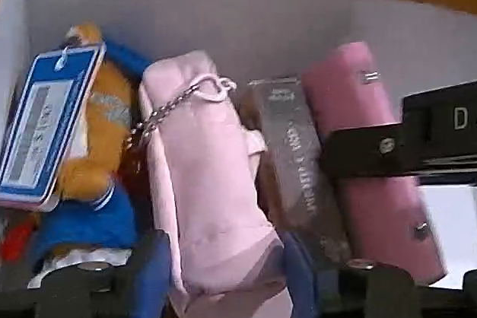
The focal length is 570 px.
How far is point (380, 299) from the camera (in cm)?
8.9
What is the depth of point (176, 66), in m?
0.202
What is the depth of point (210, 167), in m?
0.169
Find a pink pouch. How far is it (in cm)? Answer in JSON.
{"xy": [234, 265], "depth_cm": 15.0}
